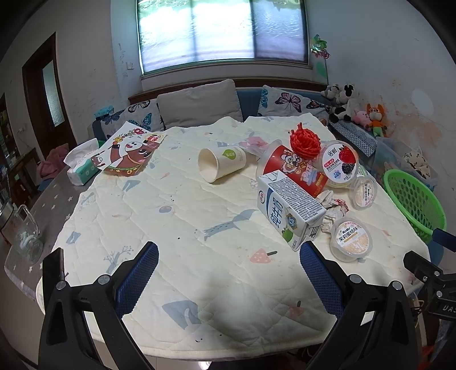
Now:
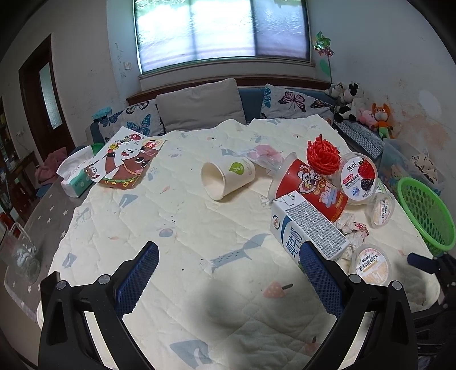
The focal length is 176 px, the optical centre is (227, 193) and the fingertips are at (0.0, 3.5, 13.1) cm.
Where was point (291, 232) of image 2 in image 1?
[274, 202]
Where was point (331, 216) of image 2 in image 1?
[312, 193]
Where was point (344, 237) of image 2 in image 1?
[321, 206]
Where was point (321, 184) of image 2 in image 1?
[302, 165]
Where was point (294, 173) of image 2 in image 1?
[278, 156]
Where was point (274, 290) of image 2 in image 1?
[259, 256]
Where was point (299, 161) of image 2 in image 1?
[283, 147]
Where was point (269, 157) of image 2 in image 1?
[258, 146]
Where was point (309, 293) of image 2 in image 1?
[292, 260]
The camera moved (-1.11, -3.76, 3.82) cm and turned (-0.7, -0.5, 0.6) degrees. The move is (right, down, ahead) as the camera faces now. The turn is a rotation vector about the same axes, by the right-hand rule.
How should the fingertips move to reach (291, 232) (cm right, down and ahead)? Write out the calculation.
Same point in image 1: (274, 202)
Lens distortion: small
Without the rotation = (274, 202) rotated by (0.7, 0.5, -0.6) degrees = (276, 199)
Disparity in y = 199 - 232 = -33 px
Pixels from centre = 199 - 193 = 6 px
Depth = (focal length × move down - pixels from centre × move ahead) / disparity = (176 × (-3.76) - 6 × 3.82) / (-33) = (-661.76 - 22.92) / (-33) = -684.68 / (-33) = 20.7 cm
Right of the camera ≈ 8.1 cm
Down from the camera ≈ 4.9 cm
Offset = (right, down, depth) - fingertips = (8.1, 4.9, 20.7) - (0.0, 3.5, 13.1) = (8.1, 1.4, 7.6) cm
If I closed now, would that point be between the fingertips? no
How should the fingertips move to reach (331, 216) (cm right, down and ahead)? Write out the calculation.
Same point in image 1: (312, 193)
Lens distortion: too large to triangulate
Depth by eye ≈ 21.9 cm
Right of the camera ≈ 14.9 cm
Down from the camera ≈ 3.2 cm
Offset = (right, down, depth) - fingertips = (14.9, 3.2, 21.9) - (0.0, 3.5, 13.1) = (14.9, -0.3, 8.8) cm
If I closed now, would that point be between the fingertips? no
